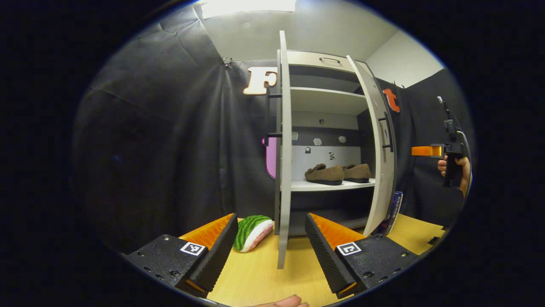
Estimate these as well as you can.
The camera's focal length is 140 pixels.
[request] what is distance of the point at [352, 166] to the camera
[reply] 555 millimeters
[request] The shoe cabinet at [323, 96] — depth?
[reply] 545 millimeters
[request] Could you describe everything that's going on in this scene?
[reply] A pale cabinet with its doors open stands on a light wooden surface, with a pair of brown shoes or slippers on one of its shelves. Dark sheeting covers the walls around it, with a letter F on the left and a red letter on the right, and a green striped watermelon-like item lies in front. Two black and orange gripper fingers reach in from the bottom, and a hand holds another black and orange device at the right.
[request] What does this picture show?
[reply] It shows a gripper's view of an open, pale cabinet with brown footwear on a shelf, set against dark-covered walls.
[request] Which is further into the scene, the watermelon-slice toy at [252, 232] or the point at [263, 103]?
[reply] the point at [263, 103]
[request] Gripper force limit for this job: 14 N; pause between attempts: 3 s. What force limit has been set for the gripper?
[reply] 14 N
